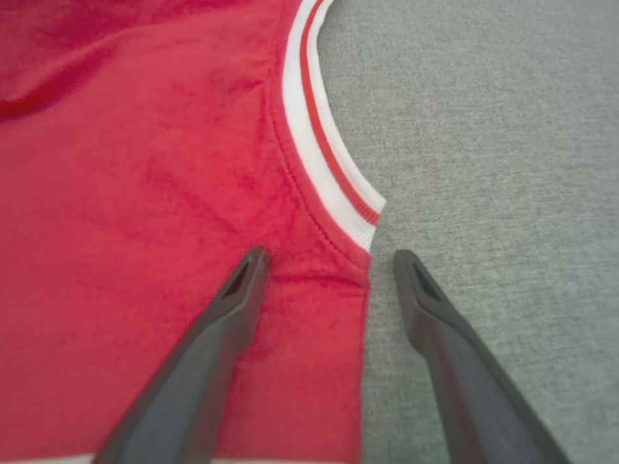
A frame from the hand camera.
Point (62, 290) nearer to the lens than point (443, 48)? Yep
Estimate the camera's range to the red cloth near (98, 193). Maybe 10.6 cm.
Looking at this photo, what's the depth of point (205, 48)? The camera is 13.4 cm from point (205, 48).
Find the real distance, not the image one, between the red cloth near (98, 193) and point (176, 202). About 2.6 cm, straight-line.
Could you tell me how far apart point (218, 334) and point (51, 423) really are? Around 5.2 cm.
